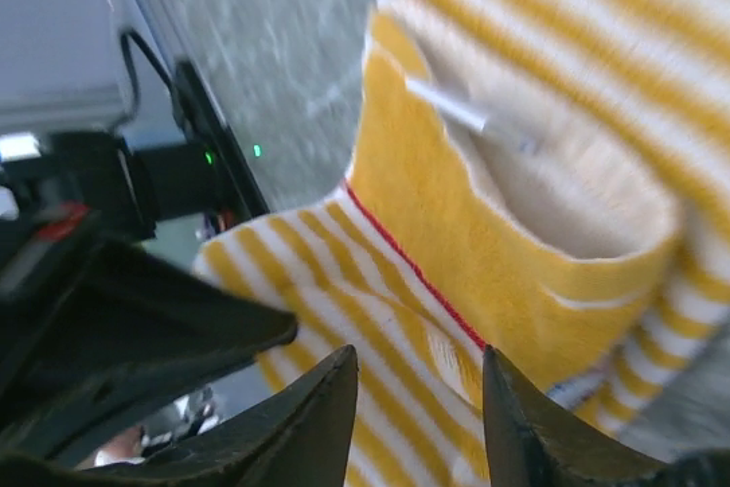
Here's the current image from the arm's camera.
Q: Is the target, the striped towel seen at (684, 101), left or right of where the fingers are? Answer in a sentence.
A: With the gripper as reference, the striped towel seen at (684, 101) sits to the right.
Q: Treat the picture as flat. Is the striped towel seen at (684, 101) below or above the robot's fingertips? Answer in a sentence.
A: The striped towel seen at (684, 101) appears above the robot's fingertips in the picture.
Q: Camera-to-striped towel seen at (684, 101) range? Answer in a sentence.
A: The photo places the striped towel seen at (684, 101) at a depth of 141 mm.
